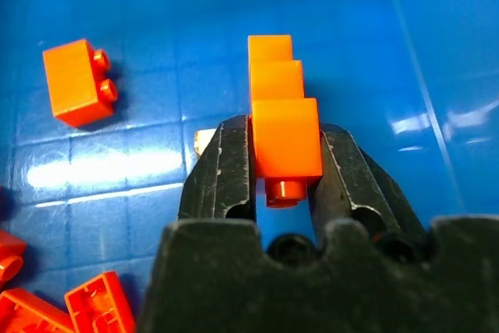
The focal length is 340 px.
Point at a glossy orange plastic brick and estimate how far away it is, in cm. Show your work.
Pixel: (83, 97)
Opposite edges: (70, 42), (89, 122)
Size in pixels = sqrt((89 - 70)^2 + (122 - 42)^2) = 82 px
True size: about 3.4 cm
Depth = focal length * true size / size in pixels = 340 * 3.4 / 82 = 14.1 cm
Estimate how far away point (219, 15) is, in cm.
16.7
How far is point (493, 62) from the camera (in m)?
0.10
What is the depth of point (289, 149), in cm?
8.6
